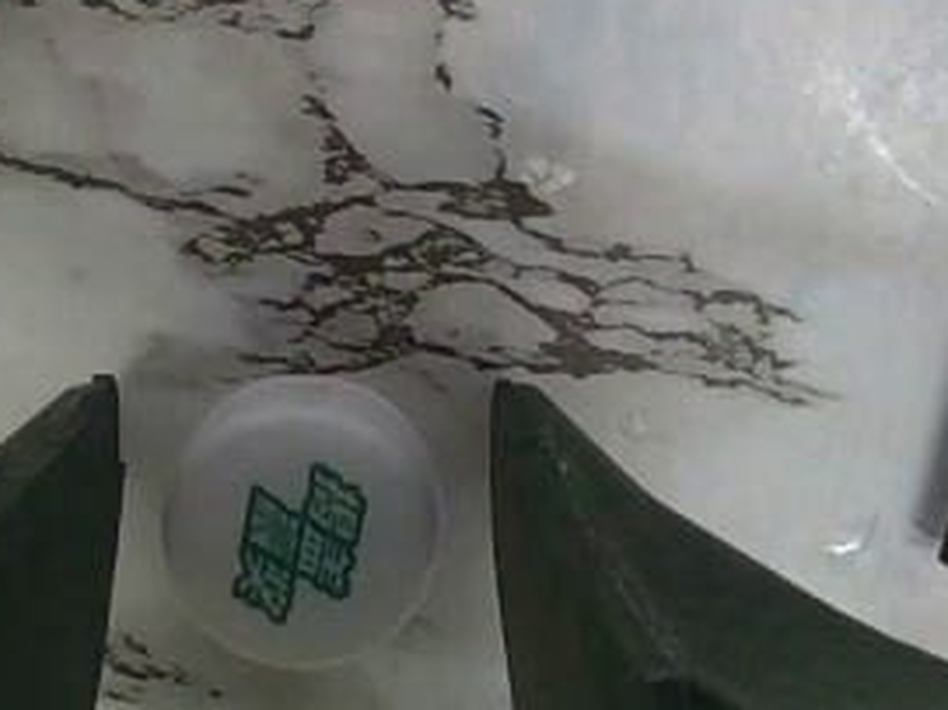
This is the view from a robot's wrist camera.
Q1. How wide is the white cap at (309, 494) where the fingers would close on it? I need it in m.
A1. About 0.028 metres.

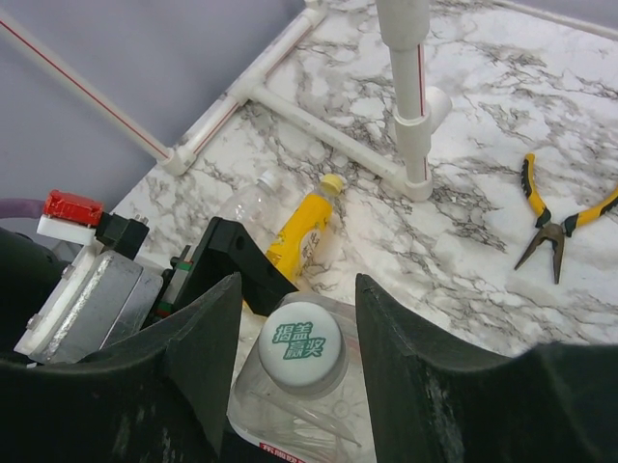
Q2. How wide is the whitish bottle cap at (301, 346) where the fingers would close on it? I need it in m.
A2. About 0.029 metres.

